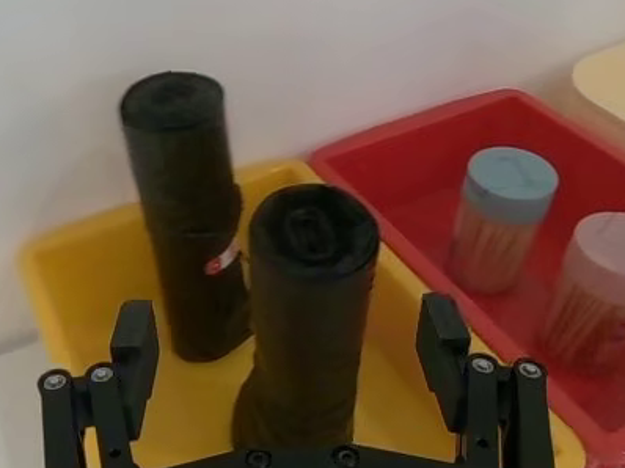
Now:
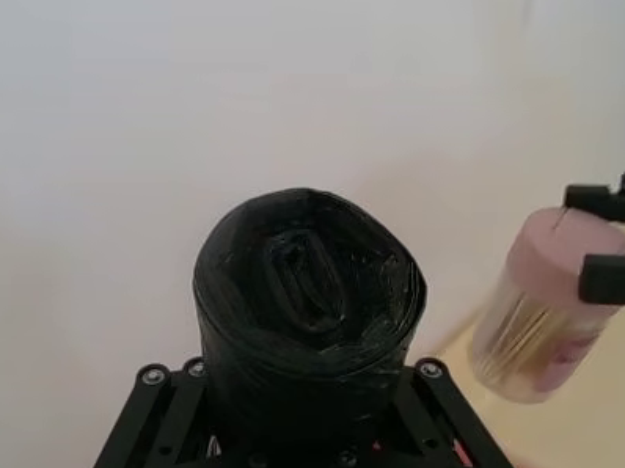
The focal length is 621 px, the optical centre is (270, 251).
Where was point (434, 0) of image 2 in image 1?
out of view
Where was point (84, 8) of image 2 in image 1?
out of view
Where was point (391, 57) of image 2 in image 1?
out of view
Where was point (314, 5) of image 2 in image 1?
out of view
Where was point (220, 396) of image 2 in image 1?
on the gripper
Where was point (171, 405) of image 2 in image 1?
on the gripper
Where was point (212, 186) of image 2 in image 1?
out of view
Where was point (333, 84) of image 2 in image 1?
out of view
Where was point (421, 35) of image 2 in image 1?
out of view
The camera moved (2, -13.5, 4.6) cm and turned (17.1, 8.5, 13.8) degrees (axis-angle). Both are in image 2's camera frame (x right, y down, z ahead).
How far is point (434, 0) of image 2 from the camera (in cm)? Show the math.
Same point in image 1: out of view, so can't triangulate
Estimated depth ≈ 37.0 cm
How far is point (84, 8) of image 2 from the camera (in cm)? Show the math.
Same point in image 1: out of view, so can't triangulate
Estimated depth ≈ 23.3 cm
